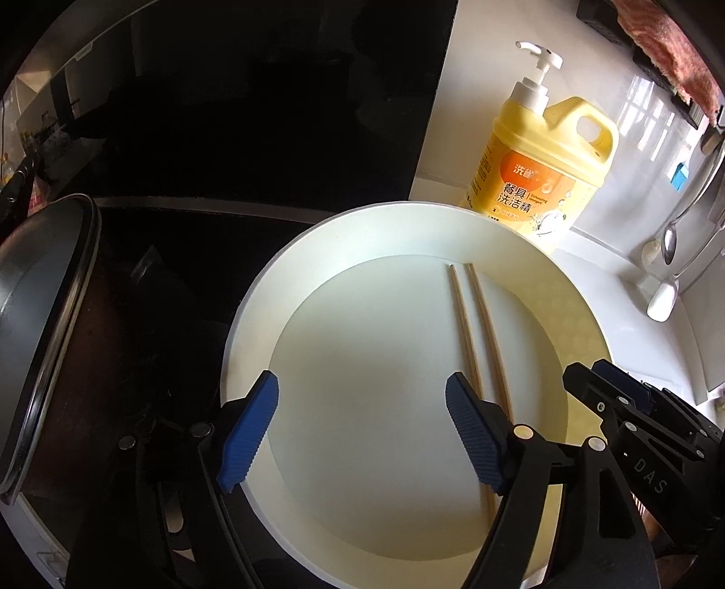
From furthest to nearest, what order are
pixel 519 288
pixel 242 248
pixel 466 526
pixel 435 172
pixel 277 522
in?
pixel 435 172 > pixel 242 248 > pixel 519 288 > pixel 466 526 > pixel 277 522

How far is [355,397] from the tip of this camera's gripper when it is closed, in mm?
62

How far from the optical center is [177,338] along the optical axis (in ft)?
0.56

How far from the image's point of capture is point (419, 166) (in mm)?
319

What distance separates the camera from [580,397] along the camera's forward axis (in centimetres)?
11.8

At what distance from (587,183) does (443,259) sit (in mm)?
183

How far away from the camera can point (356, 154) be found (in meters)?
0.24

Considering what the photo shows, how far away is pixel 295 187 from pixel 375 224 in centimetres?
12.1

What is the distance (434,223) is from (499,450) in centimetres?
20.2

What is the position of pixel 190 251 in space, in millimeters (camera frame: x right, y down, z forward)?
(-196, -59, 269)

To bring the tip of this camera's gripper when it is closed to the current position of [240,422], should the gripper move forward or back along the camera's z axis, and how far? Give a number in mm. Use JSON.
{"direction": "back", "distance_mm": 53}

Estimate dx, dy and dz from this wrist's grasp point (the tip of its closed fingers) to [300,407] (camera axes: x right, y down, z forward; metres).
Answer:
(-0.042, 0.036, 0.045)

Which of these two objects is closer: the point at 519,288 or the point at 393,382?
the point at 393,382

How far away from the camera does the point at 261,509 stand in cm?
9.3

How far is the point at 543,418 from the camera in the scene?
0.19 m

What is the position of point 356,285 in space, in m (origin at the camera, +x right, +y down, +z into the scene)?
(-0.005, -0.015, 0.234)

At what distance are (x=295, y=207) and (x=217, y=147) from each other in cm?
12.0

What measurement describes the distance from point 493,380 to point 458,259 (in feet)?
0.39

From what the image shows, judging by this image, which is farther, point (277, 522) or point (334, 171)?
point (334, 171)

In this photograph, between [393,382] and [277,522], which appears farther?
[393,382]

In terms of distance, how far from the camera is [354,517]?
0.456 ft

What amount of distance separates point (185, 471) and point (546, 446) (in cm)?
10.4

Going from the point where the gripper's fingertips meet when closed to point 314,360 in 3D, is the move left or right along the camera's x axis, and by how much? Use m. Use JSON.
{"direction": "left", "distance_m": 0.035}

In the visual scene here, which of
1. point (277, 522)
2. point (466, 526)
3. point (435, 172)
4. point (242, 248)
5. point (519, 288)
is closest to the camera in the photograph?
point (277, 522)

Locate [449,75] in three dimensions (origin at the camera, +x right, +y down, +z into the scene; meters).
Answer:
(0.093, -0.243, 0.212)

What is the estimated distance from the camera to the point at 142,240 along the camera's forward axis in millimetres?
275

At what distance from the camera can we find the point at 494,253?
0.787ft
